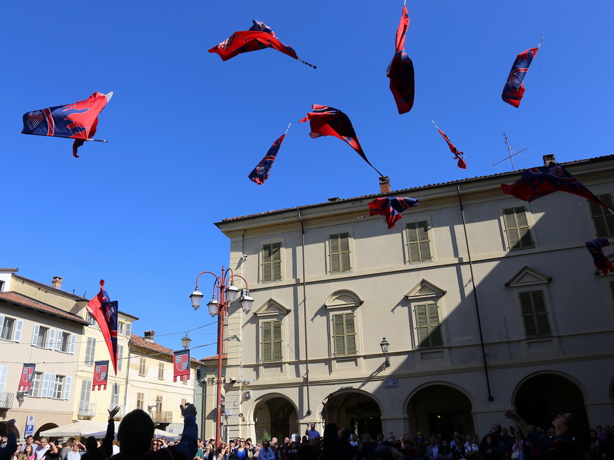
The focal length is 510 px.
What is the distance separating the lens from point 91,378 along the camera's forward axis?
116 ft

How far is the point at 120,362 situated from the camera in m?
38.6

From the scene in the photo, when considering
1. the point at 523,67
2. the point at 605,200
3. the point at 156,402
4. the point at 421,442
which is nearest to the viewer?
the point at 523,67

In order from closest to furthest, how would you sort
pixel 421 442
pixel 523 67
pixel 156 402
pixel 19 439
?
pixel 523 67
pixel 421 442
pixel 19 439
pixel 156 402

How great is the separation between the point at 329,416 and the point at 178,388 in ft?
144

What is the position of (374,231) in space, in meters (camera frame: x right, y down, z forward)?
(2.94, 0.07, 22.34)

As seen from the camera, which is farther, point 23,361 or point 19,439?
point 23,361

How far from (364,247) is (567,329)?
8.44m

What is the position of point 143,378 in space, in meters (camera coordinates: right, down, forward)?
(-12.94, 11.75, 40.69)

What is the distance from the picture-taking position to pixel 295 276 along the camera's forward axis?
895 inches

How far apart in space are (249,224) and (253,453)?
10636 millimetres

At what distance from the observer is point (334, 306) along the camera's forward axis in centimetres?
2159

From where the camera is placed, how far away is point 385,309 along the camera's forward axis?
824 inches

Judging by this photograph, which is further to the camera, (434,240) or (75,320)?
(75,320)

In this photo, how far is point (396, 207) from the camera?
1768 centimetres

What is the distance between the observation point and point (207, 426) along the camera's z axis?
33.6 m

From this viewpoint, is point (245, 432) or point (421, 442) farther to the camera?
point (245, 432)

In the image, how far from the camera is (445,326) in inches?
783

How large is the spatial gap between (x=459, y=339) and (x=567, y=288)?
445 centimetres

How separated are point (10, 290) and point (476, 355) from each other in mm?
29145

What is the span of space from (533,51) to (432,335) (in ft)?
37.0

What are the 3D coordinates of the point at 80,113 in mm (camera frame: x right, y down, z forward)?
(-4747, -2442, 10839)

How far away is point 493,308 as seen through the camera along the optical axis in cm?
1955
